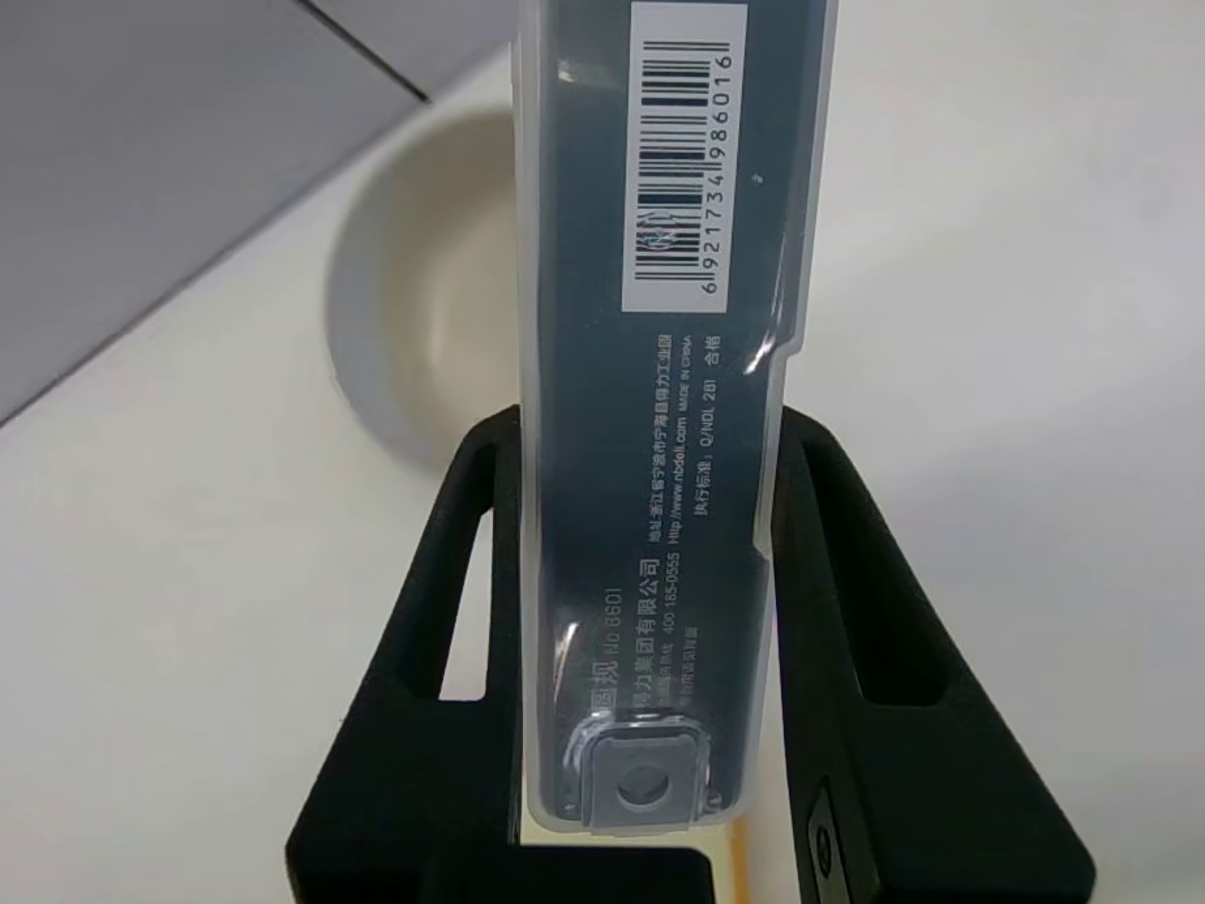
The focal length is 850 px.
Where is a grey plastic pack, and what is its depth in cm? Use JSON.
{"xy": [656, 429], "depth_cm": 11.6}
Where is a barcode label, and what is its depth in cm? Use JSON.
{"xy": [680, 158], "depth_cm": 10.4}
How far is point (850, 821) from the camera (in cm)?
7.7
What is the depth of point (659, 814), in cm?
13.7
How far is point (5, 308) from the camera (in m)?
0.336
